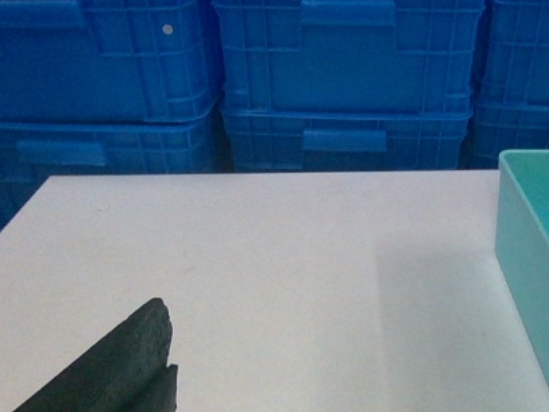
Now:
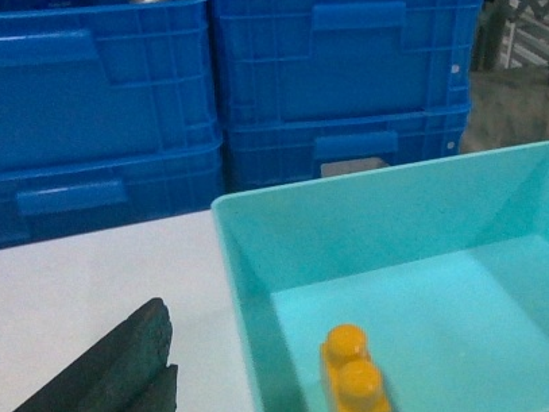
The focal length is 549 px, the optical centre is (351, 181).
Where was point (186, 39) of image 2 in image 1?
[468, 17]
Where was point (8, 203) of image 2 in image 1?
[294, 137]
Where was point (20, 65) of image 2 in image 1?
[334, 25]
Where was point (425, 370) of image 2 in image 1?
out of view
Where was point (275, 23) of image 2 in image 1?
[543, 11]
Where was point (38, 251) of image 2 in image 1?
[318, 180]
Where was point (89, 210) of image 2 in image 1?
[353, 155]
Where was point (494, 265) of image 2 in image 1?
out of view
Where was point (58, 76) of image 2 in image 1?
[359, 37]
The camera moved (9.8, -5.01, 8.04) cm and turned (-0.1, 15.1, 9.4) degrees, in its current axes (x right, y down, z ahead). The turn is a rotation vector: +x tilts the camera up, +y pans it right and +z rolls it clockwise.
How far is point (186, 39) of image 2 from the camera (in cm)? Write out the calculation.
Same point in image 1: (468, 17)
Lens distortion: small
Without the rotation = (468, 17) rotated by (0.1, -15.1, -9.4) degrees = (294, 13)
Shift in x = 294 − 186 = 108 px
Pixels from centre = 294 − 351 = -57 px
Depth = (focal length × move right − pixels from centre × move ahead) / shift = (549 × 9.8 − (-57) × 8.04) / 108 = (5380.2 − (-458.28)) / 108 = 5838.48 / 108 = 54.1 cm
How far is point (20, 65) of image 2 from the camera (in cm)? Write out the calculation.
Same point in image 1: (334, 25)
Lens distortion: small
Without the rotation = (334, 25) rotated by (0.1, -15.1, -9.4) degrees = (158, 33)
Shift in x = 158 − 20 = 138 px
Pixels from centre = 158 − 351 = -193 px
Depth = (focal length × move right − pixels from centre × move ahead) / shift = (549 × 9.8 − (-193) × 8.04) / 138 = (5380.2 − (-1551.72)) / 138 = 6931.92 / 138 = 50.2 cm
